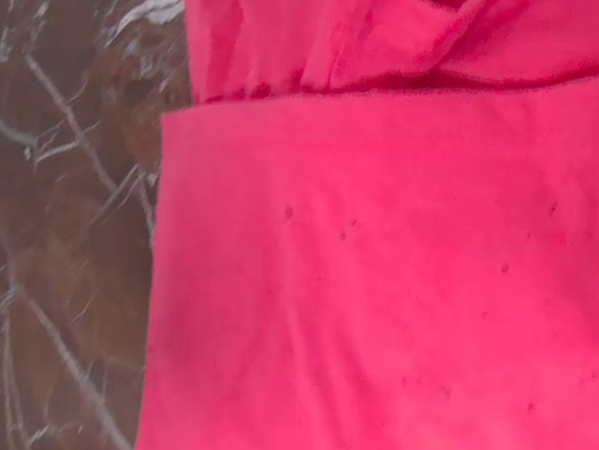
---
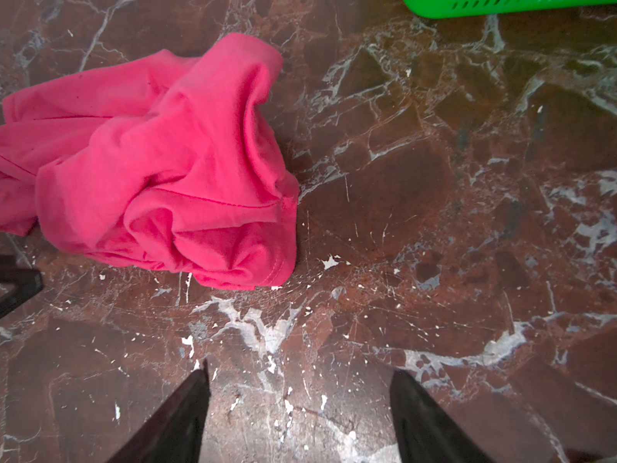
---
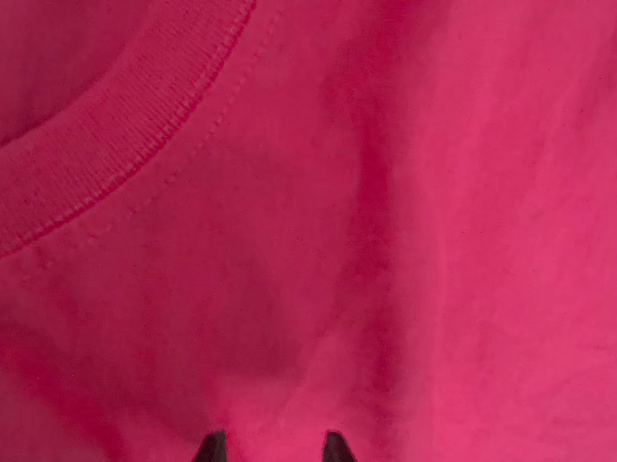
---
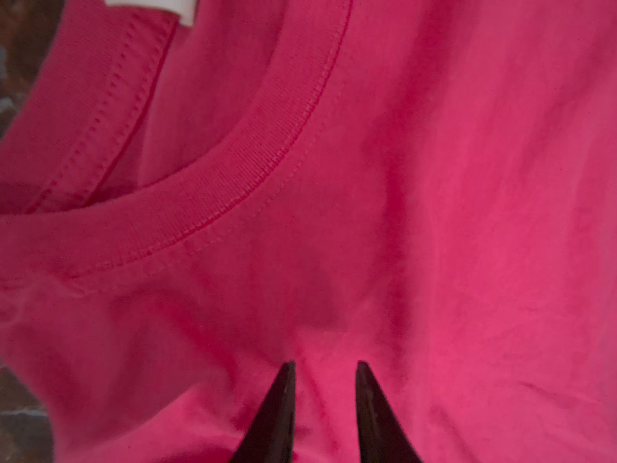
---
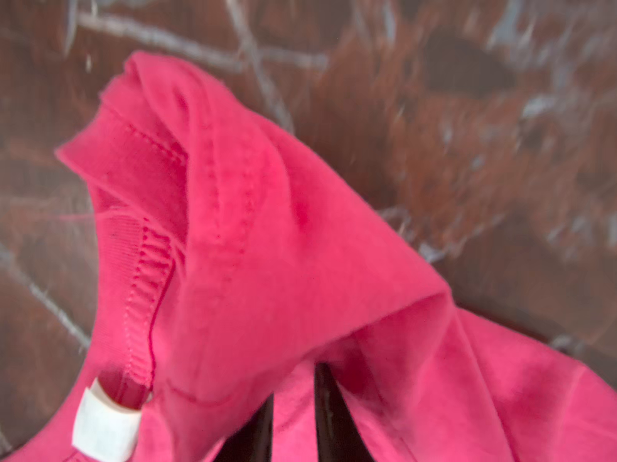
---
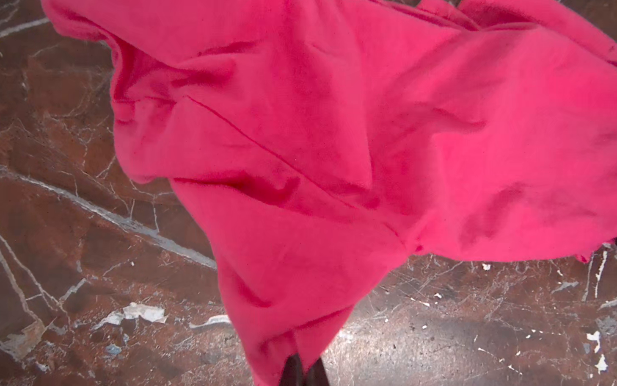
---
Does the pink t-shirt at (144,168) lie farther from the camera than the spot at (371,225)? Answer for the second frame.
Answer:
No.
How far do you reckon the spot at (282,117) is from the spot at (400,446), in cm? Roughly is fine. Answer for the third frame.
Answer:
About 9cm, straight-line.
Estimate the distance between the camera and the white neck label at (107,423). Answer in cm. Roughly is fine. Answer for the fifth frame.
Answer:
Depth: 10cm.
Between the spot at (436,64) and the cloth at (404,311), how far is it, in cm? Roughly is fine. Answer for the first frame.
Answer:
Estimated: 9cm.
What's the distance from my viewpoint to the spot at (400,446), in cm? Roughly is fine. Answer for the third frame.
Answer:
12cm.
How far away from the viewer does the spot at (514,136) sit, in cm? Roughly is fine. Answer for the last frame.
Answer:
It's about 19cm away.
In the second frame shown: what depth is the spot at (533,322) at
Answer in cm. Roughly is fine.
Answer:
Around 19cm.
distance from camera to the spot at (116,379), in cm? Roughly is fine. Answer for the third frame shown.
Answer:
Maybe 10cm.
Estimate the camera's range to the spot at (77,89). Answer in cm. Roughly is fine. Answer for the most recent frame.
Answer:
Estimated at 20cm.
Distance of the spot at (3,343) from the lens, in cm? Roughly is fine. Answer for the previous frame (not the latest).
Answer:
I'd say 10cm.
